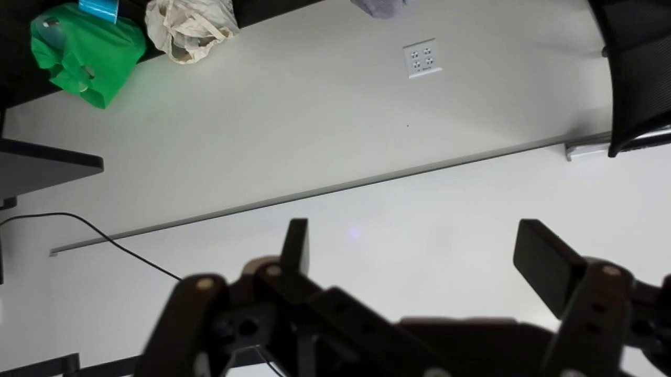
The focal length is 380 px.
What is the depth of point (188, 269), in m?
1.536
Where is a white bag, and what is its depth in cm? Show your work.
Pixel: (190, 24)
Opposite edges: (147, 31), (239, 31)
Apparent size = 239 - 147 = 92 px
Real size ≈ 33.9 cm
Depth = focal length × real size / apparent size = 380 × 33.9 / 92 = 140.0 cm
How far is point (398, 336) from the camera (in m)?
0.080
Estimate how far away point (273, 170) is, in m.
1.487
